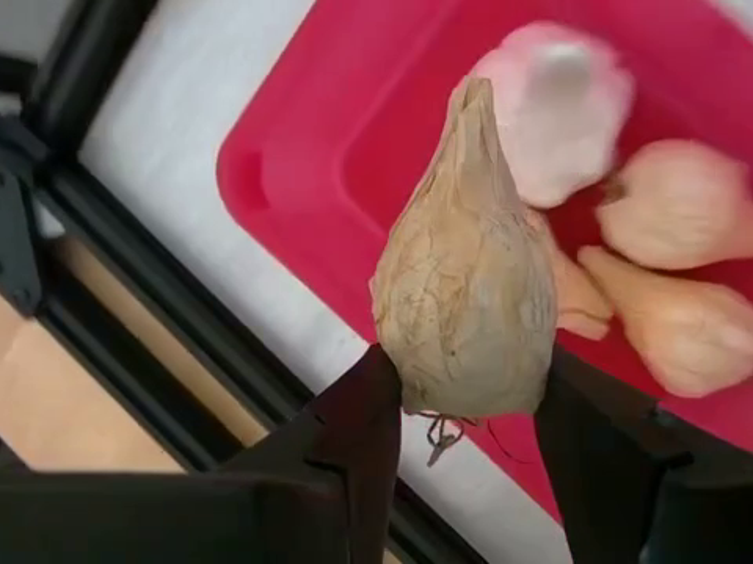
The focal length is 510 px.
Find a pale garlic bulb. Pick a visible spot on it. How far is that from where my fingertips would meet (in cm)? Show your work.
Where the fingertips would meet: pixel (465, 376), depth ≈ 11.0 cm
Pale garlic bulb: pixel (694, 326), depth ≈ 16.3 cm
Forward = object depth - fingertip depth = 16.3 - 11.0 = 5.3 cm
Right of the fingertips ≈ 7.9 cm
Down from the fingertips ≈ -0.6 cm
Straight-line distance = √(forward² + right² + down²) = √(5.3² + 7.9² + (-0.6)²) = 9.5 cm
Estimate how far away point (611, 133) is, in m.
0.161
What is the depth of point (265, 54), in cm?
21.5
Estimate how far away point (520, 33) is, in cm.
16.7
